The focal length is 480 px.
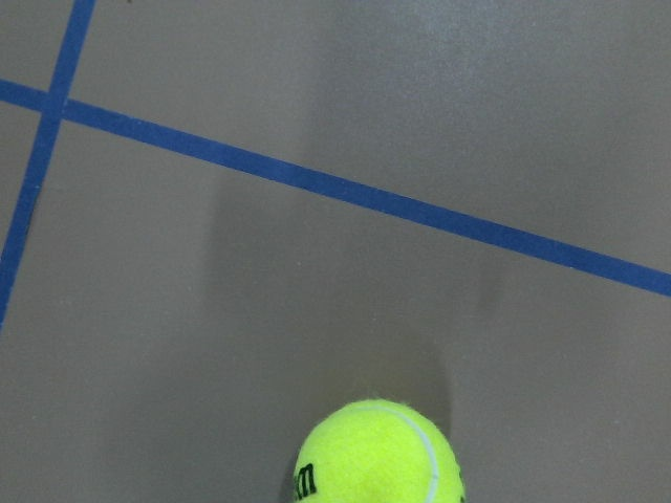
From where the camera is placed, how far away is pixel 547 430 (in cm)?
23.0

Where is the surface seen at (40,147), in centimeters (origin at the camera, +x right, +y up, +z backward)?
(-14.4, 5.0, -23.5)

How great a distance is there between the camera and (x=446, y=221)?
0.228 meters

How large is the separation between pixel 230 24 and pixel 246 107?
40 millimetres

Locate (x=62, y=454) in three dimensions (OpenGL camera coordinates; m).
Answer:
(-0.135, -0.101, -0.238)

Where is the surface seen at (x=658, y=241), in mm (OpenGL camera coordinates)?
(151, 4, -225)

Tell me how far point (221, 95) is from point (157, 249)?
8.0cm

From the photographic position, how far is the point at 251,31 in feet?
0.751

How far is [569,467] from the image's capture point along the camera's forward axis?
0.755ft

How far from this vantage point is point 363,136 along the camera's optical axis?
22.9 cm

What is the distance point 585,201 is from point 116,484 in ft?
0.867

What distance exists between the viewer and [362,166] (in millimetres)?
229

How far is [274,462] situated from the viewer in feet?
0.769

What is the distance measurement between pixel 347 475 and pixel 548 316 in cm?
12.1

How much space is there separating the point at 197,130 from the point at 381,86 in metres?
0.090

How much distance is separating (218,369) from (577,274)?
0.176 meters

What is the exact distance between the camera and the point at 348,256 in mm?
230

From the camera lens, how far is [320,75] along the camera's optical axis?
0.749 feet
